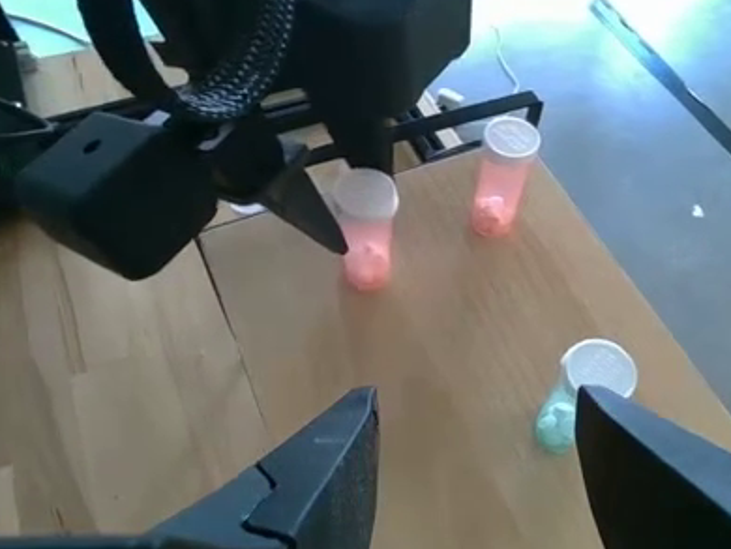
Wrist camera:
**After going 10 centimetres forward, am I still short of the pink bottle seen at (512, 135)? Reply YES or NO.**
YES.

**how far to strafe and how far to raise or lower to aim at the pink bottle seen at (512, 135)
Spell it out.**
Right: three centimetres, up: three centimetres.

